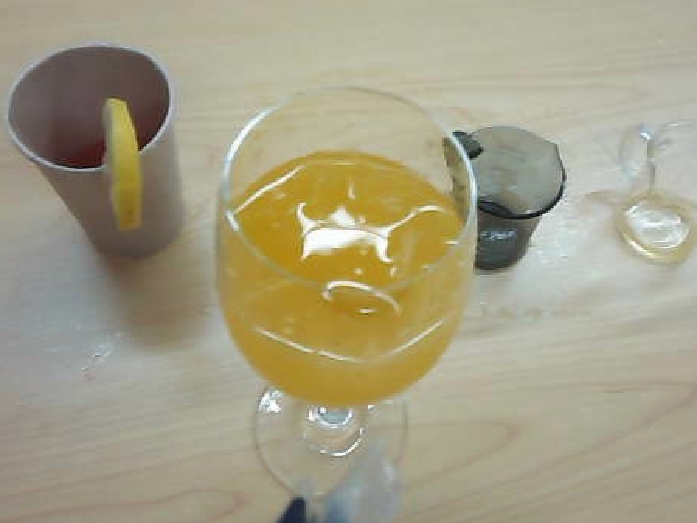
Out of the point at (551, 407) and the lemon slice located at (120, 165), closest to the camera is the lemon slice located at (120, 165).
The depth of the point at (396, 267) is 7.7 in.
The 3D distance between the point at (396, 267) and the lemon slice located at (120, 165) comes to 5.3 in.
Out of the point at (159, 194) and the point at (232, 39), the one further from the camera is the point at (232, 39).
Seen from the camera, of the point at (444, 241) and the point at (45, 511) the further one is the point at (45, 511).
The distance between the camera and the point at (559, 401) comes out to 14.1 in.
